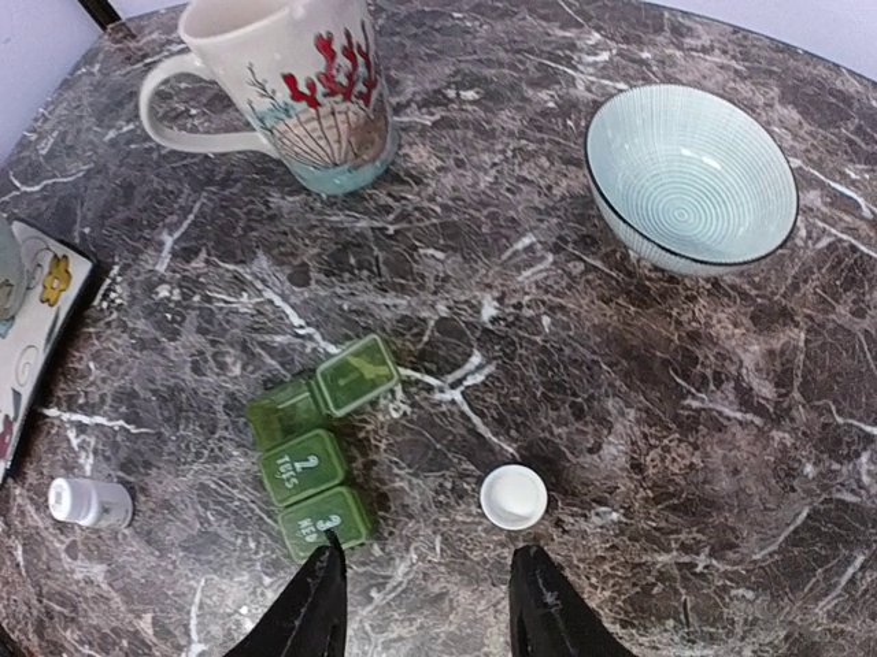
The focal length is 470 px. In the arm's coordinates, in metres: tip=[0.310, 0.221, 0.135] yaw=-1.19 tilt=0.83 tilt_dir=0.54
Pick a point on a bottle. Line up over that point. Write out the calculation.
Bottle: at (89, 503)
Spot straight below the gripper: (472, 533)
Error right in the picture: about -0.213 m
Error up in the picture: about -0.002 m
Picture right, in the arm's axes = (cos(yaw), sin(yaw)) = (cos(-1.19), sin(-1.19)) = (0.372, -0.928)
Picture up, in the arm's axes = (-sin(yaw), cos(yaw)) = (0.928, 0.372)
Move = error right * picture right + error up * picture up = -0.213 * (0.372, -0.928) + (-0.002) * (0.928, 0.372) = (-0.081, 0.197) m
Target = tip + move = (0.310, 0.221) + (-0.081, 0.197) = (0.229, 0.418) m
Distance to move = sqrt((-0.081)^2 + 0.197^2) = 0.213 m
Lined up already (within 0.02 m)? 0.213 >= 0.02, so no
